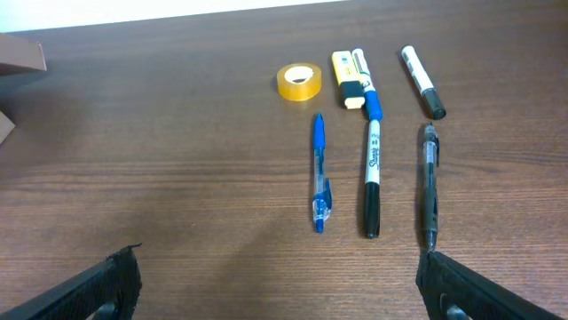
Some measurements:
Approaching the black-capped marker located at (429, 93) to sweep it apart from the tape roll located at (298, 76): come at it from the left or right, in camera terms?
Left.
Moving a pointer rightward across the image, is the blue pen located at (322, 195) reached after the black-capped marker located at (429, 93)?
No.
